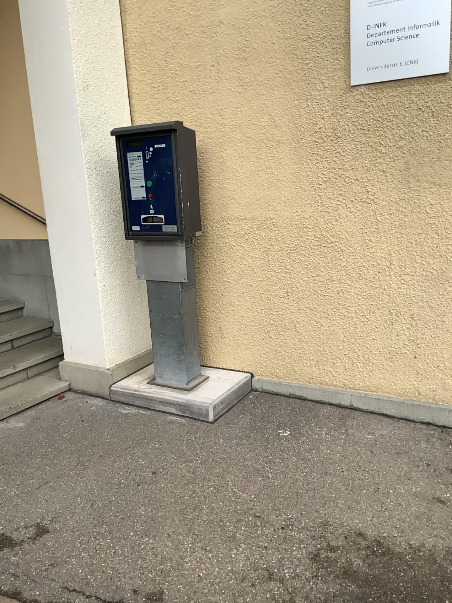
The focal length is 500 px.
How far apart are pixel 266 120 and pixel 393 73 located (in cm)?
76

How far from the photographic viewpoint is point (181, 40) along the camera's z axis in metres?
3.19

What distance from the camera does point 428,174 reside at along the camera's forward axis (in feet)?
8.77

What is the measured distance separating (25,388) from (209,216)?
176 centimetres

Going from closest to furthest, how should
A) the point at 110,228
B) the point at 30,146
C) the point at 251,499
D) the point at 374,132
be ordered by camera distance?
the point at 251,499 → the point at 374,132 → the point at 110,228 → the point at 30,146

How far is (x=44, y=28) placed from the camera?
3096mm

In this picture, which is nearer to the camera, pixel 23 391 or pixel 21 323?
pixel 23 391

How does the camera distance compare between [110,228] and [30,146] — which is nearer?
[110,228]

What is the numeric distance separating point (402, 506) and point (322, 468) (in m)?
0.43

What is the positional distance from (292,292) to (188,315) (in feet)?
2.48

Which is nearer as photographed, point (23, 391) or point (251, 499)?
point (251, 499)

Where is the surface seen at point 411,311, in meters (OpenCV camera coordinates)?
(1.07, 0.09, 2.87)

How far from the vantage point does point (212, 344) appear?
3600 mm

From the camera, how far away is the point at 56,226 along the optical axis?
3402 millimetres

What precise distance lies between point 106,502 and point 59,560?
1.24 ft

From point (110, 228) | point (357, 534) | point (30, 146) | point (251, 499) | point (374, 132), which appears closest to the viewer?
point (357, 534)

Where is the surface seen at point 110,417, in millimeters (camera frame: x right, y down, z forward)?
(-728, 777, 3186)

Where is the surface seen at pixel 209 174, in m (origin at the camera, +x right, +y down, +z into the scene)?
(-0.10, -0.80, 3.32)

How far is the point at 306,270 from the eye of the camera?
3139 mm

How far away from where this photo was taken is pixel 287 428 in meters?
2.98

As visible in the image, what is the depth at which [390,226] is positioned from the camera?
9.30ft

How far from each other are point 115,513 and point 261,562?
2.35 feet

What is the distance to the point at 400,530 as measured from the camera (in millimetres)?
2109
